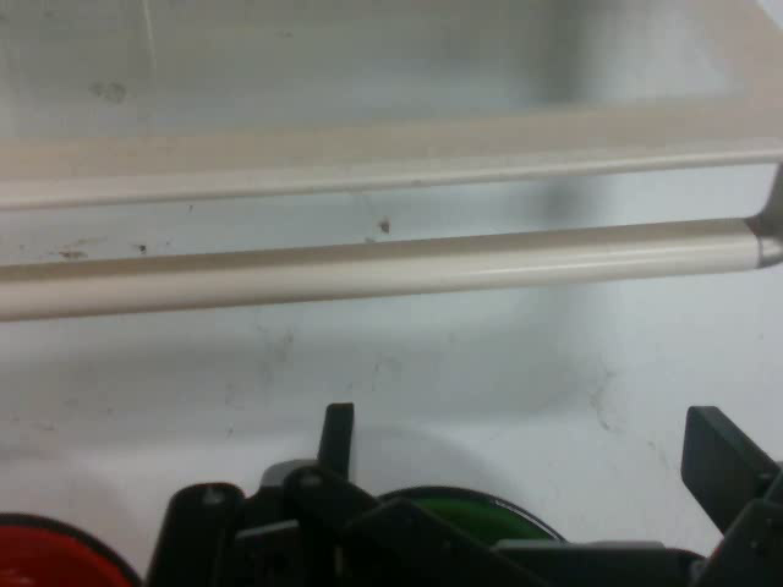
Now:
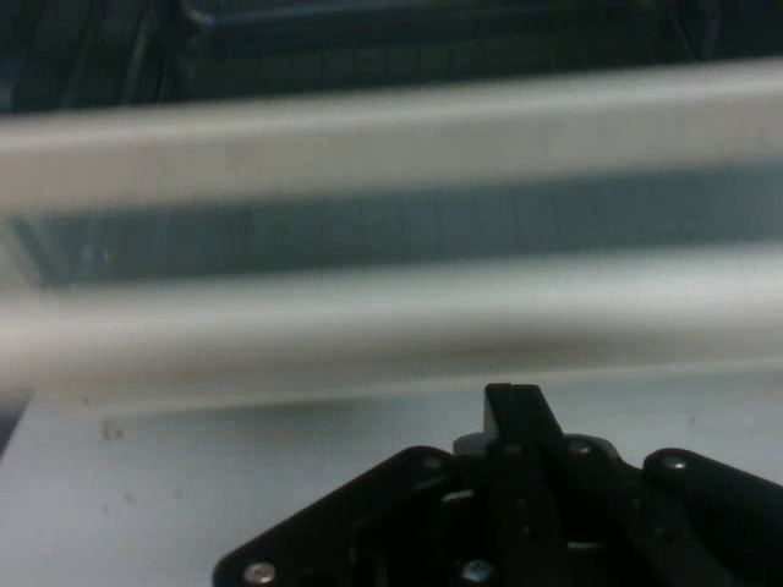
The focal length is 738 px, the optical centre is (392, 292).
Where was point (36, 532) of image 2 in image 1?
out of view
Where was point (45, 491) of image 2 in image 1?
out of view
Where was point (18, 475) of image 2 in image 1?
out of view
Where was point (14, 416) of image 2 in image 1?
out of view
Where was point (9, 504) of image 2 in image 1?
out of view
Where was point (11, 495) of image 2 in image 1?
out of view
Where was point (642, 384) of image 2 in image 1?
out of view
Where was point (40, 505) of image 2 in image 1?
out of view
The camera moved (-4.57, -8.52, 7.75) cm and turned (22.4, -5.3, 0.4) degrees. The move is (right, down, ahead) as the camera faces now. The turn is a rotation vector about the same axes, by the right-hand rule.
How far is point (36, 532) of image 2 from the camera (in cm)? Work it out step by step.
Match in image 1: out of view, so can't triangulate
Depth ≈ 39.5 cm
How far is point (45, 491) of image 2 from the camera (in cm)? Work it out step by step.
Match in image 1: out of view, so can't triangulate
Depth ≈ 41.0 cm
